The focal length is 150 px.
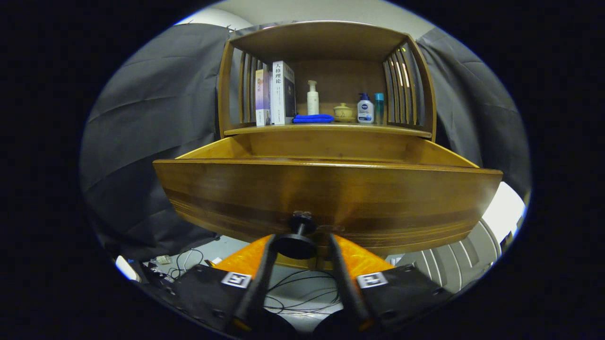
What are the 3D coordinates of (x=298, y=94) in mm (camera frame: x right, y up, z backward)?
(-35, 406, -583)

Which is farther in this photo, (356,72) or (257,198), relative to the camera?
(356,72)

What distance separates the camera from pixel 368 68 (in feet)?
1.546

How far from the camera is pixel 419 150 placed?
0.287 m

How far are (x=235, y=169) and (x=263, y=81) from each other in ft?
1.453

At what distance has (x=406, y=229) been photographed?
0.444 ft

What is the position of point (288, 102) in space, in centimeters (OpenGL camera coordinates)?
(-6.2, 28.8, -46.6)

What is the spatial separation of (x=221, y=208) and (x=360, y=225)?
0.163 metres

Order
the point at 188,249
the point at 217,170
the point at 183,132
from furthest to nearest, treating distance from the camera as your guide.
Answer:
the point at 188,249, the point at 183,132, the point at 217,170

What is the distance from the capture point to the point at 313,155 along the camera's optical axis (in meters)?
0.421

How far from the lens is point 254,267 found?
0.262 feet

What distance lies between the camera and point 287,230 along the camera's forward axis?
0.162 m

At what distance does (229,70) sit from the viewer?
11.94 inches

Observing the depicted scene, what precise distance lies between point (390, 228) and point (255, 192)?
0.146 meters

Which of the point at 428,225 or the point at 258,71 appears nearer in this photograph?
the point at 428,225

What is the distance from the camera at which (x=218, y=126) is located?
0.815 m

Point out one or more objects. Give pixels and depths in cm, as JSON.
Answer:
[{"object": "wooden cabinet", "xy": [326, 76], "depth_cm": 52.8}, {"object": "white pump bottle", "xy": [312, 97], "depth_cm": 49.8}, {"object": "black knob", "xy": [297, 242], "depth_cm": 12.1}, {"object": "small lidded bowl", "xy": [343, 112], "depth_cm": 48.8}, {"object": "folded blue cloth", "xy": [312, 118], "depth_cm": 47.6}]

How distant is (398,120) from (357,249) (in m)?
0.540
